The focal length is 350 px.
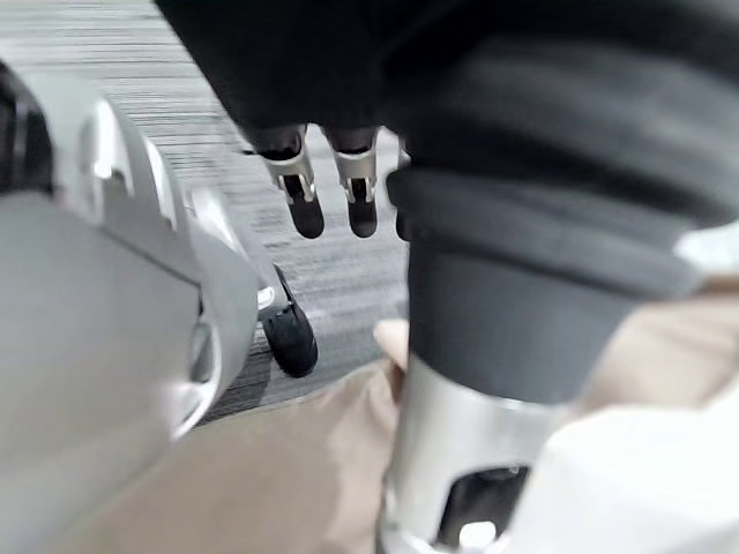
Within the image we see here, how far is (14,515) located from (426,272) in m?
0.131

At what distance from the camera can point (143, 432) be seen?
0.436 ft

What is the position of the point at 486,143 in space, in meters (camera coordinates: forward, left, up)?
(0.052, -0.016, 0.021)

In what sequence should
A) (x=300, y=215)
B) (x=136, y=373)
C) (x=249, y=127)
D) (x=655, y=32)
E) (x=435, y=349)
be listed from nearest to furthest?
(x=655, y=32), (x=435, y=349), (x=249, y=127), (x=136, y=373), (x=300, y=215)

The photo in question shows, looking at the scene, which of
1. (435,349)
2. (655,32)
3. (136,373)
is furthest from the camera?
(136,373)

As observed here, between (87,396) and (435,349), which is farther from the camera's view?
(87,396)

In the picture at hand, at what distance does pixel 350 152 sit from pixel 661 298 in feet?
0.391

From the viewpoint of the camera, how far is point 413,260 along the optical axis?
6.7 centimetres

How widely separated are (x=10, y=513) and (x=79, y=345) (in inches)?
1.87

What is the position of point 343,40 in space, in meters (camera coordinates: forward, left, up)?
(0.059, 0.006, 0.041)

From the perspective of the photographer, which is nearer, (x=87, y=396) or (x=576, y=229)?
(x=576, y=229)

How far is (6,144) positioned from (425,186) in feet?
0.369

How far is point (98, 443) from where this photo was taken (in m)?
0.114

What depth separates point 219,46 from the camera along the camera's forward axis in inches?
2.56

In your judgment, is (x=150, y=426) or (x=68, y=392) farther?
(x=150, y=426)

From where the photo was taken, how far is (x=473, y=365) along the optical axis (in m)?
0.061

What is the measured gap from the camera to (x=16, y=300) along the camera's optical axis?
0.085 meters

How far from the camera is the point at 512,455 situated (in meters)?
0.063

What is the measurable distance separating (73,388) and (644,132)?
0.471 feet

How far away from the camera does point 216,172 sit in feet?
2.098

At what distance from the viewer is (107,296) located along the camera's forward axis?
0.109 m

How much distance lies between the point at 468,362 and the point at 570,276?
2.2 centimetres

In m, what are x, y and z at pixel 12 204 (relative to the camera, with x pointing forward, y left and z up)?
(0.084, 0.090, 0.020)
